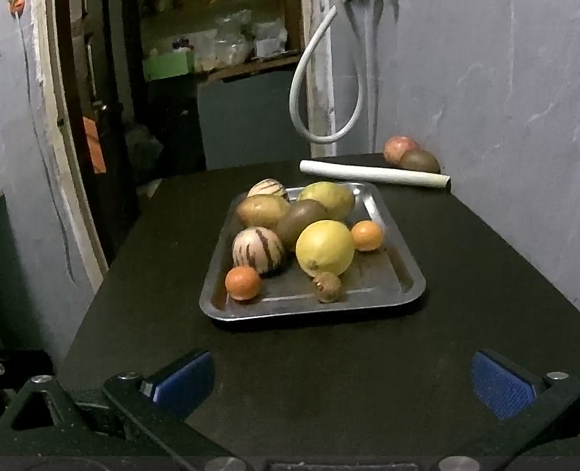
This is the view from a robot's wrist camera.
[INFO] point-to-point distance the striped melon seen at <258, 250>–the hose seen at <295, 102> (inches): 21.6
[INFO] direct distance the yellow lemon seen at <325, 247>–the kiwi seen at <329, 286> (inches): 1.5
[INFO] farther from lens, the brown fruit seen at <418, 161> or the hose seen at <295, 102>: hose
[INFO] the metal tray seen at <392, 291> to the spot at <277, 13> straight line (inches): 81.7
[INFO] the metal tray seen at <392, 291> depth from viewpoint (inches): 14.0
[INFO] the striped melon seen at <258, 250> depth (from camera) (inches): 15.2
[INFO] spatial distance the white tube seen at <373, 174> to the brown fruit seen at <418, 161> (inches): 2.9
